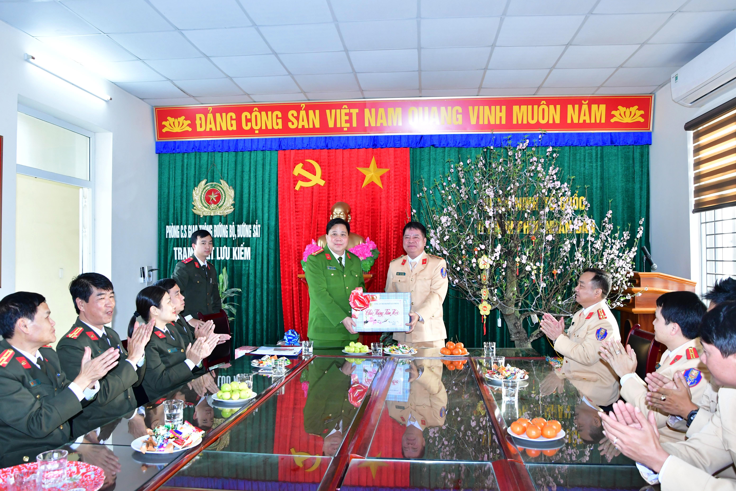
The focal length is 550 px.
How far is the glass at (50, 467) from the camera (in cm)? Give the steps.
Opposite edges: (51, 450), (51, 487)
Actual span ≈ 10.1 cm
Span in pixels = 487 − 450 = 37 px
Distance from the camera = focal length × actual span ÷ span in pixels = 550 × 10.1 ÷ 37 = 150.1 cm
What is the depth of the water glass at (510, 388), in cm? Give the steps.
Opposite edges: (510, 379), (510, 401)
Actual span ≈ 9.6 cm
Span in pixels = 401 − 379 = 22 px
Distance from the camera = focal length × actual span ÷ span in pixels = 550 × 9.6 ÷ 22 = 240.0 cm
